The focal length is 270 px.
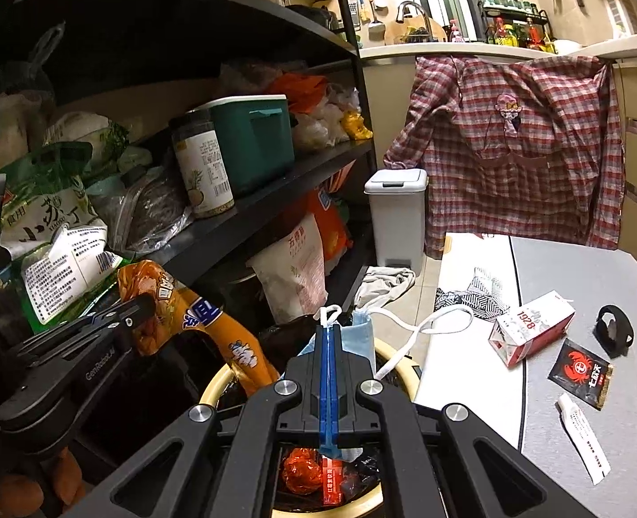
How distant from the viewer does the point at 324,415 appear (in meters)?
0.073

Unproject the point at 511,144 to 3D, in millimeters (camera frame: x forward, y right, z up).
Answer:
(707, 653, 400)

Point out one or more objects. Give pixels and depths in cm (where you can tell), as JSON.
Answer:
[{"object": "black band", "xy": [614, 330]}, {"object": "small white pedal bin", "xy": [396, 216], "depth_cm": 85.5}, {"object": "white-and-red carton", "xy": [532, 332], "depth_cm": 22.3}, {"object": "crumpled red wrapper", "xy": [300, 468], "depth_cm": 38.0}, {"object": "spice jar", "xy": [202, 167], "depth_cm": 33.1}, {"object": "small red carton", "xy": [334, 479], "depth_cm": 35.0}]

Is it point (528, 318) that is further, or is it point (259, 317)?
point (259, 317)

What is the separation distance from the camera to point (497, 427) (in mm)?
179

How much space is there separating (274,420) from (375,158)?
105.9cm

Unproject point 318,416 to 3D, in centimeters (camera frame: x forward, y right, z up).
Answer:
(7.1, 0.0, -4.6)

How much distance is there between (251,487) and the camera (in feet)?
0.137

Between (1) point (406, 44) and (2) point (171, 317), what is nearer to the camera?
(2) point (171, 317)

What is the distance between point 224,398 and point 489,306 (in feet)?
1.255

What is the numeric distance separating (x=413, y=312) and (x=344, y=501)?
58.3 centimetres

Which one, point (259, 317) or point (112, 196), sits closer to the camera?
point (112, 196)

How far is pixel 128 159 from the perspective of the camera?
315 mm

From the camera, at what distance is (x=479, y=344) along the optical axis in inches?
10.60

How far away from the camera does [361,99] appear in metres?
0.889

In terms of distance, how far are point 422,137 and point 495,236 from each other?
1.815 feet

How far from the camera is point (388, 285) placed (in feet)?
2.944

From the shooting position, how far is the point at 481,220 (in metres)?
0.930
